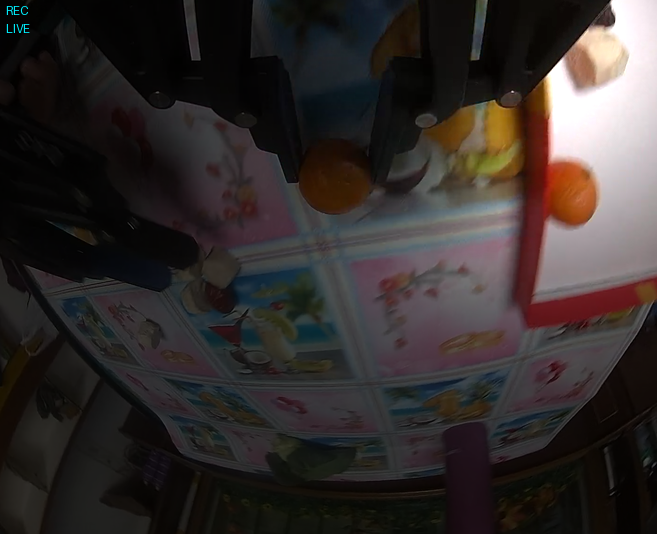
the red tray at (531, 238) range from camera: 0.118 meters
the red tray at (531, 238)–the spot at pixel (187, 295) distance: 0.206 meters
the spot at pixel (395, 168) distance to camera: 0.126 meters
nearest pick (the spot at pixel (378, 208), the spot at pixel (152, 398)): the spot at pixel (378, 208)
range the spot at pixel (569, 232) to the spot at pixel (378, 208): 0.114 meters
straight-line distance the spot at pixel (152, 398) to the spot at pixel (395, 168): 0.515 meters
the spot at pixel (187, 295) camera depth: 0.176 meters
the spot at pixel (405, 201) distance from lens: 0.135 meters
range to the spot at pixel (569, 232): 0.121 meters
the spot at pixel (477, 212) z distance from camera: 0.132 meters
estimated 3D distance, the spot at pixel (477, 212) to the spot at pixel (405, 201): 0.039 meters
